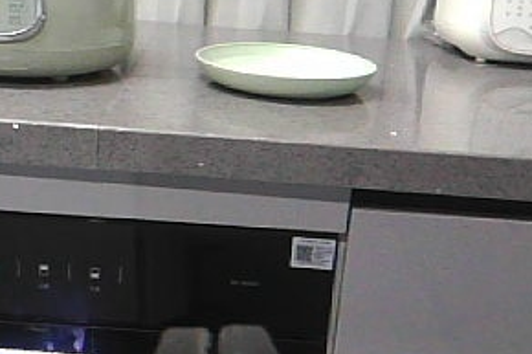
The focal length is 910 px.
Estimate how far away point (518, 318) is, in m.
0.838
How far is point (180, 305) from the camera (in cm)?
88.2
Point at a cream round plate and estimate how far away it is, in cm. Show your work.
Position in the image: (265, 68)
Endpoints: (200, 65), (372, 74)
Apparent size = sqrt((372 - 200)^2 + (74 - 65)^2) = 172 px
True size: about 18.9 cm
Depth = focal length * true size / apparent size = 910 * 18.9 / 172 = 100.0 cm
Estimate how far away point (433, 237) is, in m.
0.836
